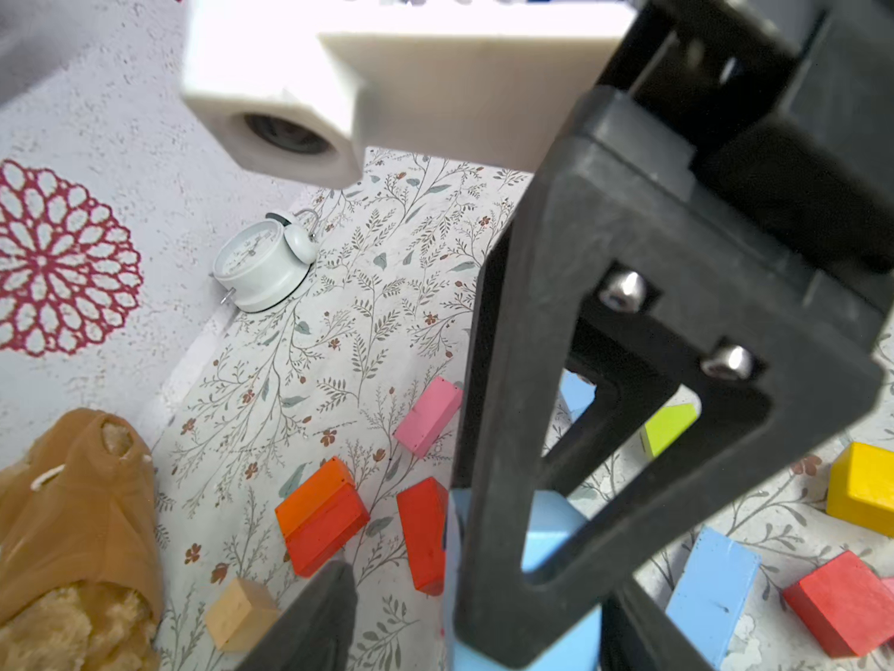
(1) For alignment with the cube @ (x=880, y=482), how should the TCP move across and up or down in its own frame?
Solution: right 0.200 m; down 0.056 m
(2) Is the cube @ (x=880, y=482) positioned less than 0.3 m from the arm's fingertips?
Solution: yes
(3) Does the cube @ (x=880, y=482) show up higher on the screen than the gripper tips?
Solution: yes
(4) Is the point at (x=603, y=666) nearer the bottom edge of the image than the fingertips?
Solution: yes
